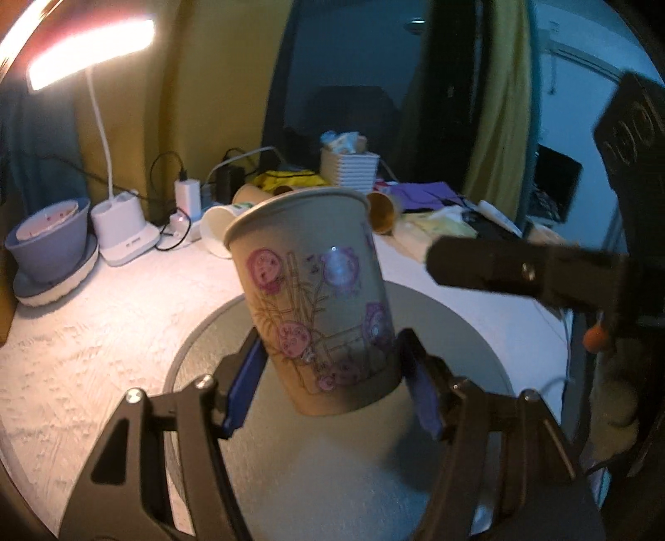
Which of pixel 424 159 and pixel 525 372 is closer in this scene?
pixel 525 372

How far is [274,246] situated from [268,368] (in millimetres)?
142

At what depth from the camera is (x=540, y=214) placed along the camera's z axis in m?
1.031

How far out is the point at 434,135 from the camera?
3.141 ft

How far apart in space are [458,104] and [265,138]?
89.8cm

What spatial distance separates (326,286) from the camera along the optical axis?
89 millimetres

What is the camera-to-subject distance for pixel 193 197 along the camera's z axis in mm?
345

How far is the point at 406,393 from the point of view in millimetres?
186

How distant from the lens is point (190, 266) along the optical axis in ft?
0.979

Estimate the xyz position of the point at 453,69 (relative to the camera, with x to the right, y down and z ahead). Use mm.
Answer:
(529, -869, 754)

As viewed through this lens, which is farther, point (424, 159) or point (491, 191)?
point (424, 159)

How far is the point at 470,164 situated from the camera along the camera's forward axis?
0.924 meters

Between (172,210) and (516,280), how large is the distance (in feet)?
1.505

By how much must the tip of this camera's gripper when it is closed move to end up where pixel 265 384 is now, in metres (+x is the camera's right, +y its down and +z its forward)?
(-0.052, 0.055, 0.050)

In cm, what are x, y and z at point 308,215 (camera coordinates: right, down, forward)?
(-0.8, -1.9, 8.9)

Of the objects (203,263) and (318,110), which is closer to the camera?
(203,263)

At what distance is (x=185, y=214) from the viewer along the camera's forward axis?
1.103ft

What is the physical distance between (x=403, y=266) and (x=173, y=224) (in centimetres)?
37.0

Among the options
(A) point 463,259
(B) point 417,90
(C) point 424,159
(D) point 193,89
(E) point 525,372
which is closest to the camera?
(A) point 463,259

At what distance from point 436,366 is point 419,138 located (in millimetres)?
1165

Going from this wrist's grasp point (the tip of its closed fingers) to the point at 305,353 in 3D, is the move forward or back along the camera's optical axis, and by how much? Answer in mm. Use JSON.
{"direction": "back", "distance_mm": 42}

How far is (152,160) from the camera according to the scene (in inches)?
12.32

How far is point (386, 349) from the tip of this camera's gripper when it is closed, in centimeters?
4.2

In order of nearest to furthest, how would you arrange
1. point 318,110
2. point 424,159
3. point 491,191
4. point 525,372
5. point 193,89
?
point 525,372, point 193,89, point 318,110, point 491,191, point 424,159

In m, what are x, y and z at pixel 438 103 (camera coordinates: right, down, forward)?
(0.474, -0.734, 0.884)

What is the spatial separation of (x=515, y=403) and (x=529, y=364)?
0.233 meters

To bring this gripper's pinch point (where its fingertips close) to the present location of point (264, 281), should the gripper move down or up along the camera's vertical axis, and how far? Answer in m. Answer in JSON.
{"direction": "up", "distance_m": 0.030}
